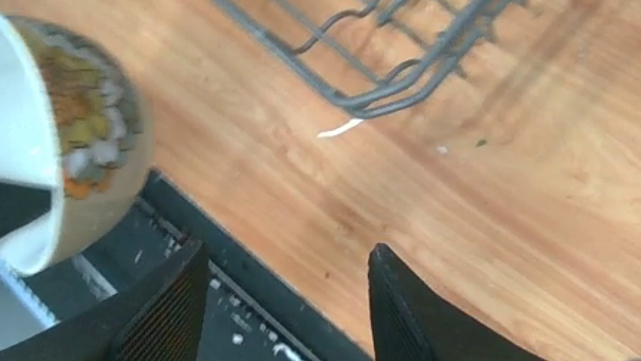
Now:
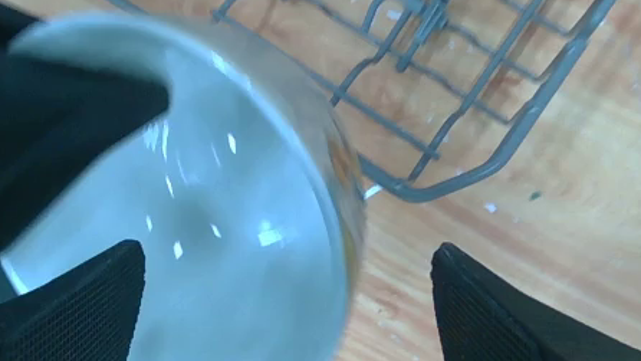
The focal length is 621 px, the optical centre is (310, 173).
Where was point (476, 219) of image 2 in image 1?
[428, 157]
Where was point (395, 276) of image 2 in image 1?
[354, 200]
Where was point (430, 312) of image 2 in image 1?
[379, 234]
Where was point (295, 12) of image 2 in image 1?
out of view
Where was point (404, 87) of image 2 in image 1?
[386, 41]
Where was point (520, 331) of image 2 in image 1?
on the gripper
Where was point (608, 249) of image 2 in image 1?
[538, 195]
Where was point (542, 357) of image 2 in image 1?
on the gripper
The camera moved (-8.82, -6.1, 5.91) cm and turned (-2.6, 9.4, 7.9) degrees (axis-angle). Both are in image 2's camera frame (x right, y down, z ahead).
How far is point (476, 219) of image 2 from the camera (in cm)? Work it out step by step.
Match in image 1: (428, 157)
Lens distortion: small
Corrected for the turn = (428, 157) rotated by (2.6, -9.4, -7.9) degrees = (320, 120)
Parallax in x = 320 - 476 = -156 px
Pixels from centre = 320 - 310 = 10 px
Depth = (focal length · move right - pixels from centre · move ahead) / parallax = (621 · (-8.82) - 10 · 5.91) / (-156) = (-5477.22 - 59.1) / (-156) = -5536.32 / (-156) = 35.5 cm
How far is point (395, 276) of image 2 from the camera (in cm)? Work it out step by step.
Match in image 1: (354, 200)
Lens distortion: small
Corrected for the turn = (354, 200) rotated by (2.6, -9.4, -7.9) degrees = (254, 173)
Parallax in x = 254 - 395 = -141 px
Pixels from centre = 254 - 310 = -56 px
Depth = (focal length · move right - pixels from centre · move ahead) / parallax = (621 · (-8.82) - (-56) · 5.91) / (-141) = (-5477.22 - (-330.96)) / (-141) = -5146.26 / (-141) = 36.5 cm
